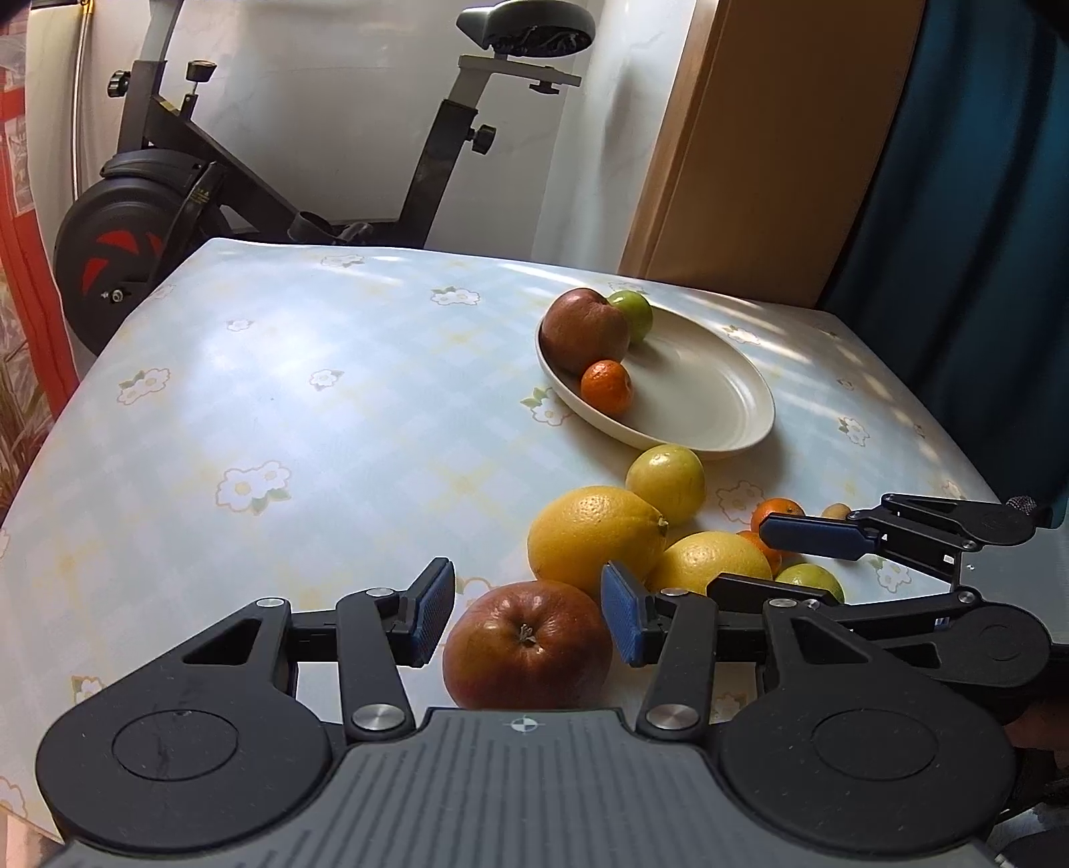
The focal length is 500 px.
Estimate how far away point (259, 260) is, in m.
0.442
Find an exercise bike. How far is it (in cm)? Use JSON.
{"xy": [158, 203], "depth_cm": 61.9}
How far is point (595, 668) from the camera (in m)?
0.172
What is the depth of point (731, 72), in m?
0.408
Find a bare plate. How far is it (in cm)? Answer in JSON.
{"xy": [703, 396], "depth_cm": 39.0}
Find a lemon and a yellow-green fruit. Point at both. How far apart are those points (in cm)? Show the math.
Lemon: pixel (595, 525), depth ~ 20.8 cm
Yellow-green fruit: pixel (703, 555), depth ~ 21.4 cm
Difference in the image plane ~ 5.4 cm
Depth difference = 21.4 - 20.8 = 0.6 cm
Straight-line distance = sqrt(difference in the image plane**2 + depth difference**2) = sqrt(5.4**2 + 0.6**2) = 5.4 cm
